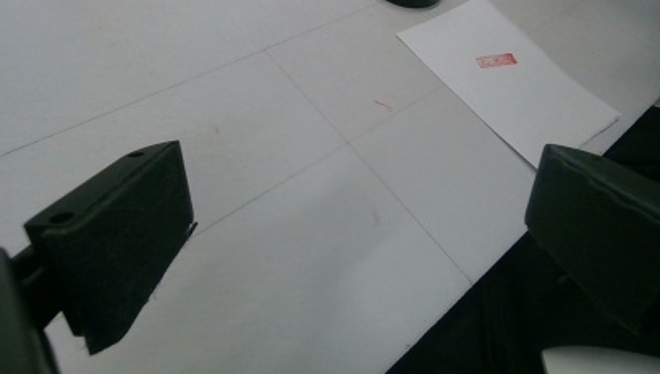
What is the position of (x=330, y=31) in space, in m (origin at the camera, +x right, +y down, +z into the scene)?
(0.001, -0.117, 0.263)

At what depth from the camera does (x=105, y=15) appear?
0.777ft

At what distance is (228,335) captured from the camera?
6.27 inches

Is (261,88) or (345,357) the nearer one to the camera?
(345,357)

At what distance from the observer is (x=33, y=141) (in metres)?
0.188

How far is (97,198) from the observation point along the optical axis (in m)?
0.062

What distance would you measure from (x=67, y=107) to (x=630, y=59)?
43.3 centimetres

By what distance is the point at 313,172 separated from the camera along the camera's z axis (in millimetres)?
206

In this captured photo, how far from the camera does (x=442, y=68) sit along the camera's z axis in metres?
0.263

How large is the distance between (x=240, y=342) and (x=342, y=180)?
0.328 ft

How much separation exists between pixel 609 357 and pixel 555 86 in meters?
0.194

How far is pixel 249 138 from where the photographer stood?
0.688 ft

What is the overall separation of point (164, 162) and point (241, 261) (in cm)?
10.7

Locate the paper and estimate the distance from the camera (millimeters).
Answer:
(511, 85), 266 millimeters

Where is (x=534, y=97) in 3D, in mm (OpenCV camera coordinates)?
(156, -68, 263)

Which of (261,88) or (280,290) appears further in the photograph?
(261,88)

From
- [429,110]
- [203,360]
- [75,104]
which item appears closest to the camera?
[203,360]

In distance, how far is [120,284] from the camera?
0.065 m
